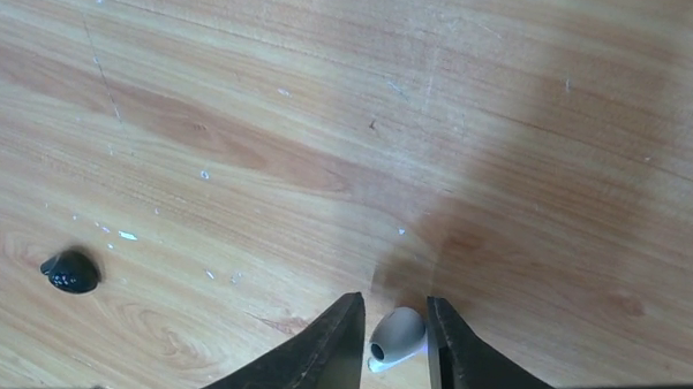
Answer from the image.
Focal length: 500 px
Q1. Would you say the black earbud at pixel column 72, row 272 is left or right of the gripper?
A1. That's left.

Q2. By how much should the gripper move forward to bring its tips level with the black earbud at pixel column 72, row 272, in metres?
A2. Approximately 0.04 metres.

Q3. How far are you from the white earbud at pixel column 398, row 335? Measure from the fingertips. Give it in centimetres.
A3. 1 centimetre.

